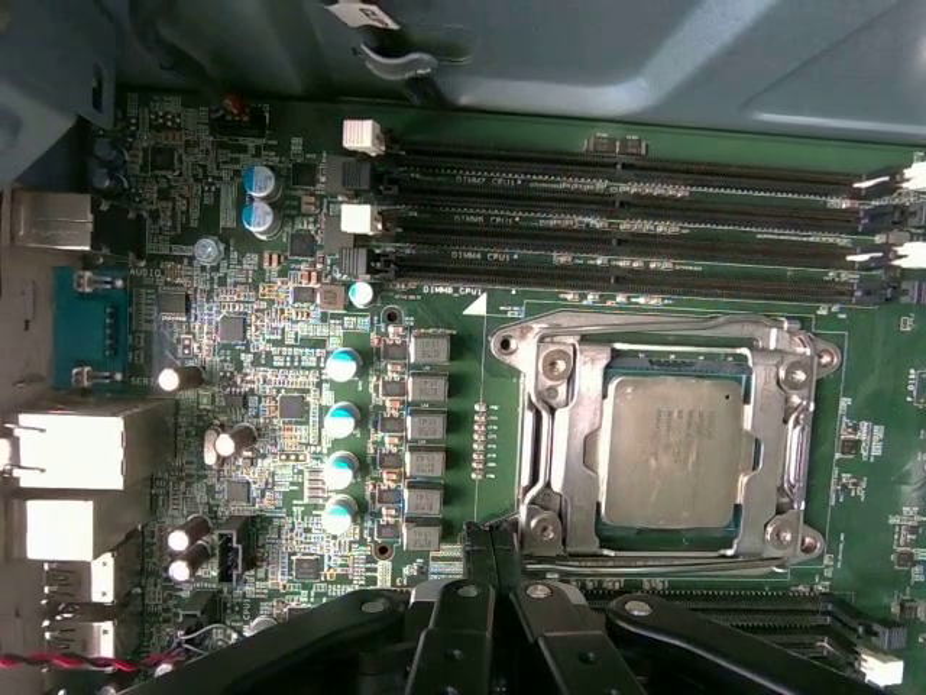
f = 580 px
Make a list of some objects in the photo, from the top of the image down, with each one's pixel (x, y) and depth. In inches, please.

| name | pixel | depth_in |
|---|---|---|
| green motherboard | [240, 275] | 6.2 |
| silver CPU processor | [650, 442] | 6.3 |

